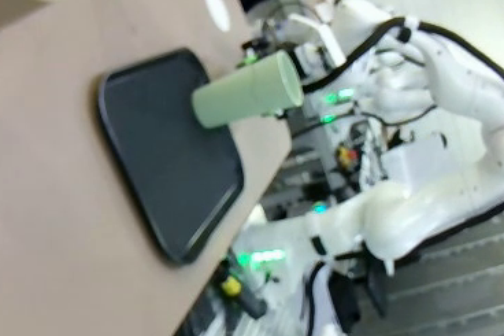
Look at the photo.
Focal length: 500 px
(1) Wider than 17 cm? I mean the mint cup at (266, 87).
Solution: no
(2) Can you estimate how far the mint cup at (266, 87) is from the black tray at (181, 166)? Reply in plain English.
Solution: The Euclidean distance from the black tray at (181, 166) to the mint cup at (266, 87) measures 17.5 cm.
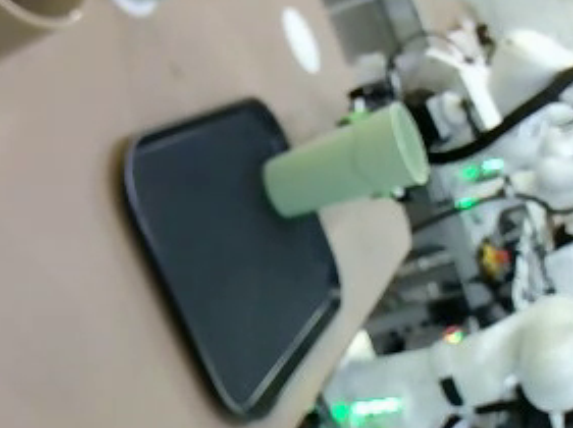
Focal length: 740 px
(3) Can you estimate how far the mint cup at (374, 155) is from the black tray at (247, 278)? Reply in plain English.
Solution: The Euclidean distance from the black tray at (247, 278) to the mint cup at (374, 155) measures 17.8 cm.
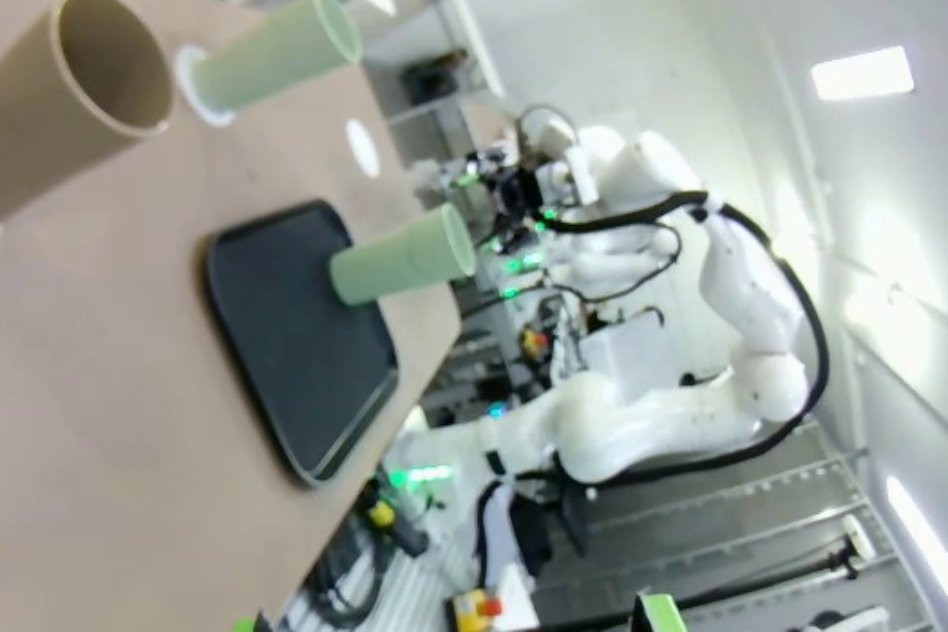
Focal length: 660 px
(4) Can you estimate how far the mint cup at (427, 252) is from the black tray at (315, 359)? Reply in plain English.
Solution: The Euclidean distance from the black tray at (315, 359) to the mint cup at (427, 252) measures 17.7 cm.
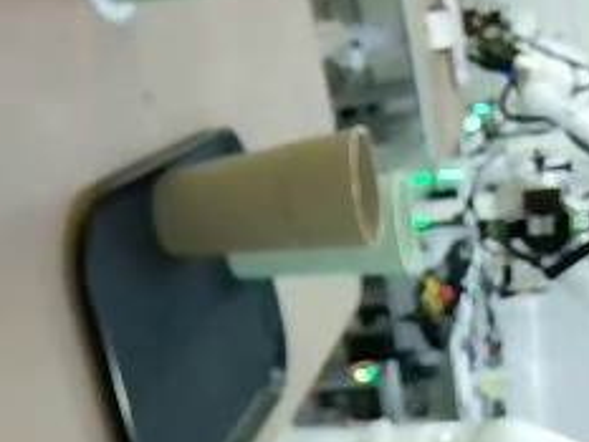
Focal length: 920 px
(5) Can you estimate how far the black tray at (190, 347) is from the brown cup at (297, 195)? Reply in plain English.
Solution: The Euclidean distance from the brown cup at (297, 195) to the black tray at (190, 347) measures 16.5 cm.
